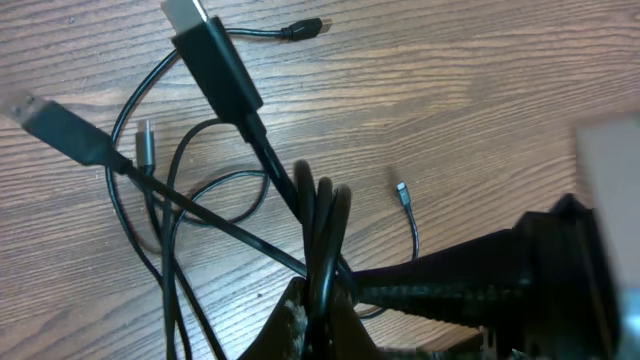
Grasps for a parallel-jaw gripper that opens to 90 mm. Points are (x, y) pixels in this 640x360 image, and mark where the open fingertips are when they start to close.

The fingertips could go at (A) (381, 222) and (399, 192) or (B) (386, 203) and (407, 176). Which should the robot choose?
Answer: B

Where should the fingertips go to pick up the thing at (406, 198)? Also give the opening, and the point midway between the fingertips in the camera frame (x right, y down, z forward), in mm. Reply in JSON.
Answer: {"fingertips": [[391, 208], [414, 193]], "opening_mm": 31, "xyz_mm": [88, 22, 350]}

